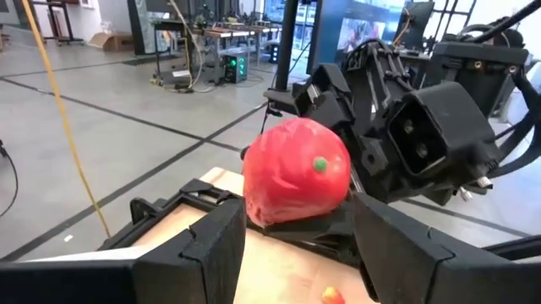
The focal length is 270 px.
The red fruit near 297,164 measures 58 millimeters across.
